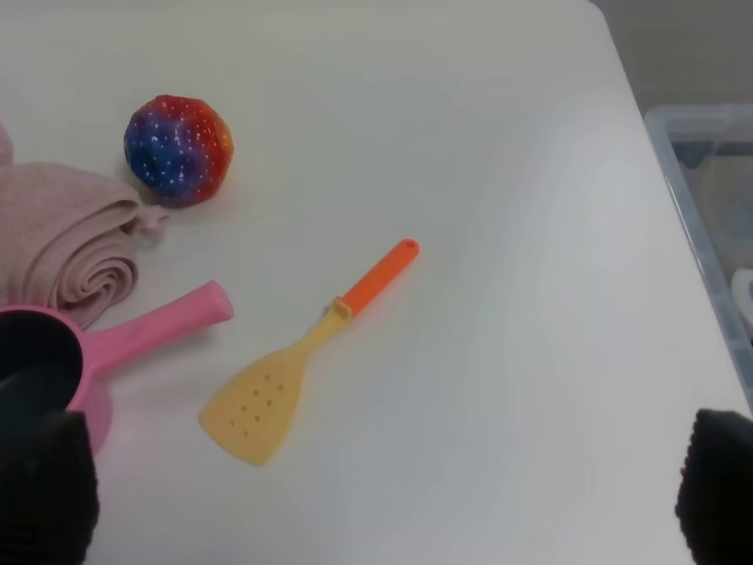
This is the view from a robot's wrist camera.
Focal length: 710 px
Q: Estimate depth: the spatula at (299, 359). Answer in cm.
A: 41.7 cm
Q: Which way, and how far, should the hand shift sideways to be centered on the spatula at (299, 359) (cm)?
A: 4.1 cm to the left
